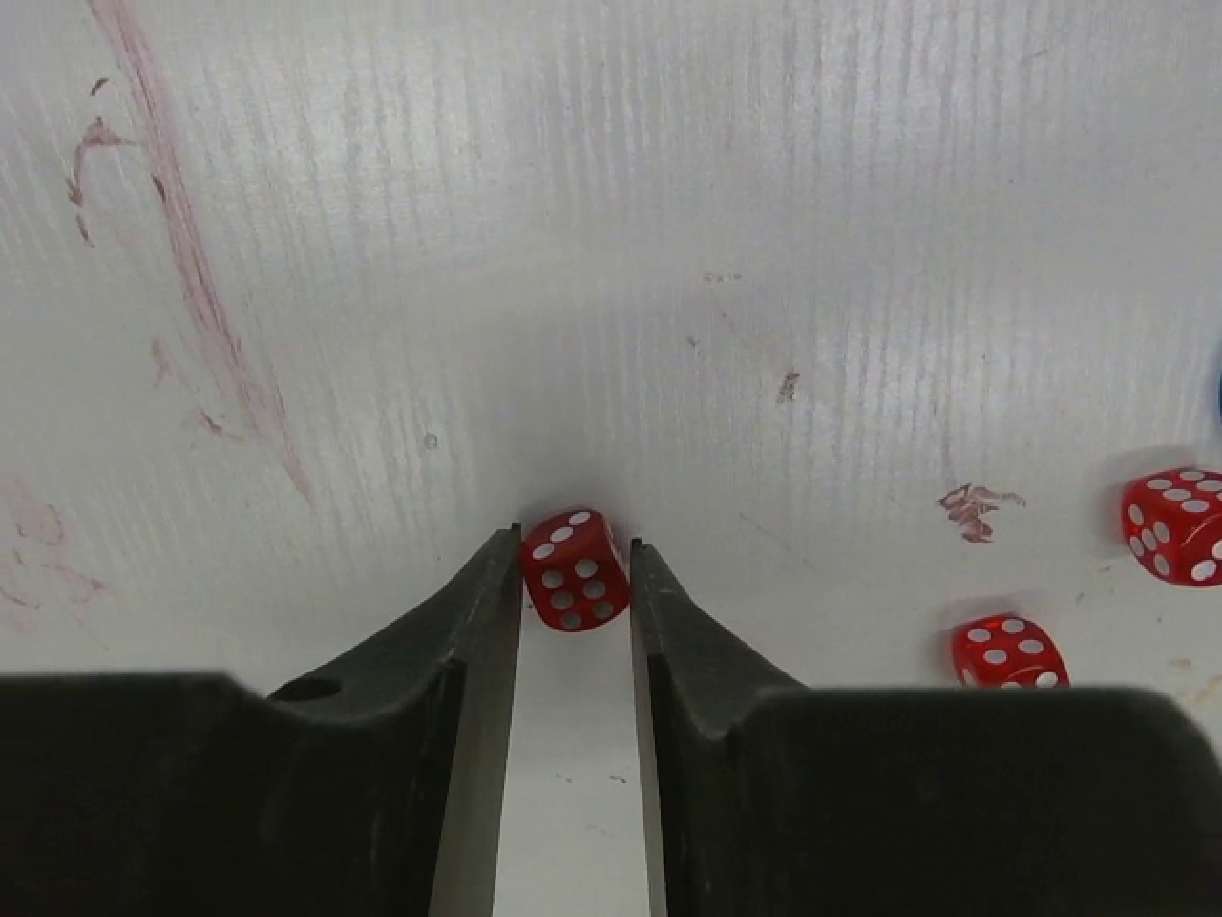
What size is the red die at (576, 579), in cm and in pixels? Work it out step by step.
Physical span ≈ 2.3 cm
Edge pixels: (553, 519), (594, 626)
Span in pixels = sqrt((594 - 553)^2 + (626 - 519)^2) = 115 px
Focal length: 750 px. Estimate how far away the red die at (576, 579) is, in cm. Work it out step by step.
Depth = focal length * physical span / span in pixels = 750 * 2.3 / 115 = 15.0 cm
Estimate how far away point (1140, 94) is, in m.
0.126
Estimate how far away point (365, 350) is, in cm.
14.0
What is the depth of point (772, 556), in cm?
15.8
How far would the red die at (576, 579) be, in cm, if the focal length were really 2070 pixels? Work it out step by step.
Depth = focal length * physical span / span in pixels = 2070 * 2.3 / 115 = 41.4 cm
